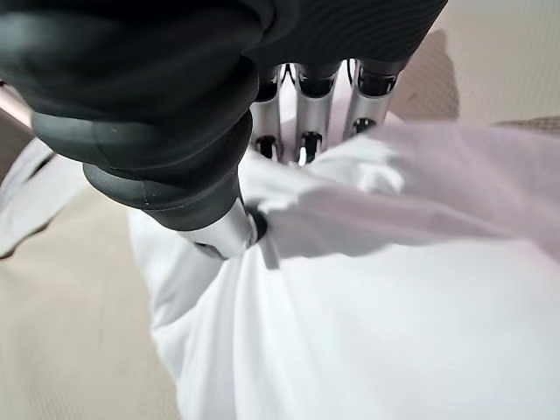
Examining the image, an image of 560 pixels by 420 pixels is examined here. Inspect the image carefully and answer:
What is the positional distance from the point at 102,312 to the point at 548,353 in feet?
0.86

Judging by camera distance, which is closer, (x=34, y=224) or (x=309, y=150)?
(x=309, y=150)

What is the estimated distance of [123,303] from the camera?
0.703 feet

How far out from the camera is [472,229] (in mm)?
117

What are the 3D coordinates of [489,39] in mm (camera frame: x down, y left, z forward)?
(-116, -140, 172)

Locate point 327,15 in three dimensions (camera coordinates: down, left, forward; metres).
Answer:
(-0.055, -0.016, 0.072)

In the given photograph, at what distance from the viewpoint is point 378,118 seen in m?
0.14

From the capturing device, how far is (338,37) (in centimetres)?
8.0

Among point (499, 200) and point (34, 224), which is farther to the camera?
point (34, 224)

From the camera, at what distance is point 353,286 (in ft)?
0.40

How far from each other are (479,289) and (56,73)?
0.14 m

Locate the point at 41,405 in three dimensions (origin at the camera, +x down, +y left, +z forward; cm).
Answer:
(13.8, 17.1, 20.7)

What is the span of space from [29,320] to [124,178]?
303mm

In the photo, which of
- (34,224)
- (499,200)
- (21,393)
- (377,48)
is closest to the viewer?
(377,48)

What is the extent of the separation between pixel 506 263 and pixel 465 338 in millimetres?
33

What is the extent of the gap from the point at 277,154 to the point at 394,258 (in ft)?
0.25

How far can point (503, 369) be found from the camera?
0.10 m

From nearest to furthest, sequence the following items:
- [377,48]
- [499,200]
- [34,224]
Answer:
[377,48]
[499,200]
[34,224]

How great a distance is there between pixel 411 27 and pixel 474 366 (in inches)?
4.54

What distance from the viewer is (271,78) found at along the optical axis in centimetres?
11.0

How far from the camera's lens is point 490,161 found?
0.13 m

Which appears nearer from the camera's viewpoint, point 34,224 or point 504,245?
point 504,245

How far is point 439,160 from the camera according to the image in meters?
0.13
